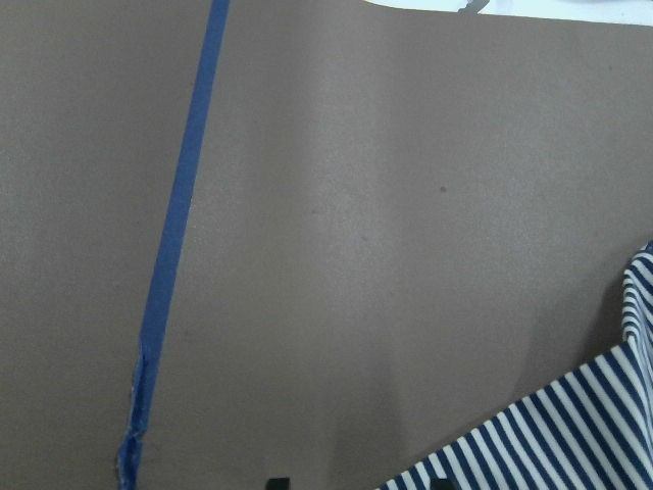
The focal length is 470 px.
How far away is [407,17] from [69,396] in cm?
25.0

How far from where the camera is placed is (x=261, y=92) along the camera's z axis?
0.797 feet

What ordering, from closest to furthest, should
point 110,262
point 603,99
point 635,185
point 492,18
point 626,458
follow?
point 626,458
point 110,262
point 635,185
point 603,99
point 492,18

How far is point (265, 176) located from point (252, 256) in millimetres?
41

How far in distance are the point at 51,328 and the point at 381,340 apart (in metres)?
0.134

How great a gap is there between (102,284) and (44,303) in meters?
0.024

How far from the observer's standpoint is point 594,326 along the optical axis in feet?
0.652

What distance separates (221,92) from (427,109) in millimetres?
105

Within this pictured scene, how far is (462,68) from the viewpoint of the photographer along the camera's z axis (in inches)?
9.92

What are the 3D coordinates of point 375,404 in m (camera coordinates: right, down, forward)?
(0.019, 0.061, 0.185)

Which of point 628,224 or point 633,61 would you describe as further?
point 633,61

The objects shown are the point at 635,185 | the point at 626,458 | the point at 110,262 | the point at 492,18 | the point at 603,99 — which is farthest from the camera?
the point at 492,18

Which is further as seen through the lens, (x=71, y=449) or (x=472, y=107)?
(x=472, y=107)

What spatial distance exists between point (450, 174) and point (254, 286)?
0.106 meters

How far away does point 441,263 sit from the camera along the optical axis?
20.9cm

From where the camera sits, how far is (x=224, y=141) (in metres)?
0.231

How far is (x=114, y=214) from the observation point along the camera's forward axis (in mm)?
214

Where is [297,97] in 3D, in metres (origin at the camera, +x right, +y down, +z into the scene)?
(-0.015, -0.077, 0.242)

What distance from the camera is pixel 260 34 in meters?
0.258

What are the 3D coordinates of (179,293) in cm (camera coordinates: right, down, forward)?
(-6.2, 1.9, 20.0)

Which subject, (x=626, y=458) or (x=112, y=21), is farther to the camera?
(x=112, y=21)

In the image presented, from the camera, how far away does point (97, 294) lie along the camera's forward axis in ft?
0.654

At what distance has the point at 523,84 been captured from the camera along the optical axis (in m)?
0.249
